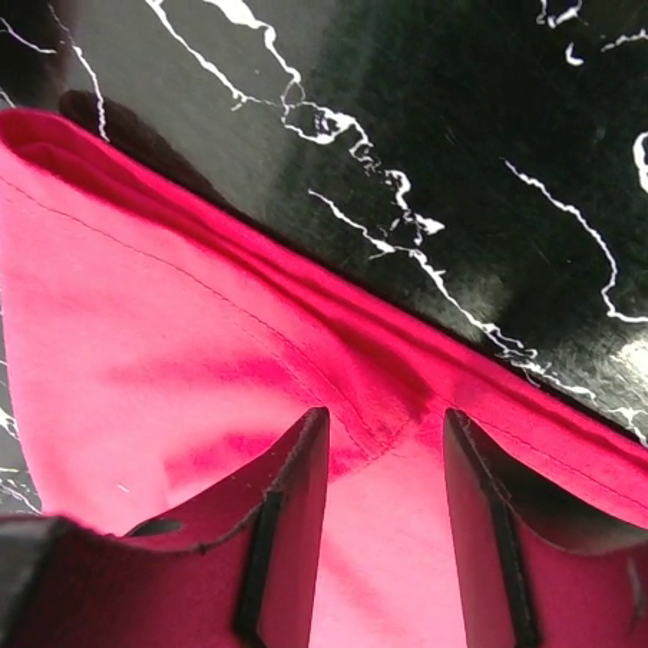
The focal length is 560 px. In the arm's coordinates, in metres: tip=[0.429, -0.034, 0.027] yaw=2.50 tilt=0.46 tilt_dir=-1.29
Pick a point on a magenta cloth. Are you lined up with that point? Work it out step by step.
Magenta cloth: pixel (174, 337)
Going straight down, the gripper lands at: (398, 400)
Offset right in the image ≈ -0.074 m
Offset up in the image ≈ 0.006 m
Image right, in the arm's axes = (cos(yaw), sin(yaw)) = (cos(2.50), sin(2.50)) = (-0.801, 0.598)
Image up, in the arm's axes = (-sin(yaw), cos(yaw)) = (-0.598, -0.801)
Move = offset right × image right + offset up × image up = -0.074 × (-0.801, 0.598) + 0.006 × (-0.598, -0.801) = (0.056, -0.049) m
New position = tip + move = (0.429, -0.034) + (0.056, -0.049) = (0.485, -0.083) m
Distance to move = √(0.056² + (-0.049)²) = 0.074 m
Lined up (within 0.02 m)? 0.074 ≥ 0.02, so no
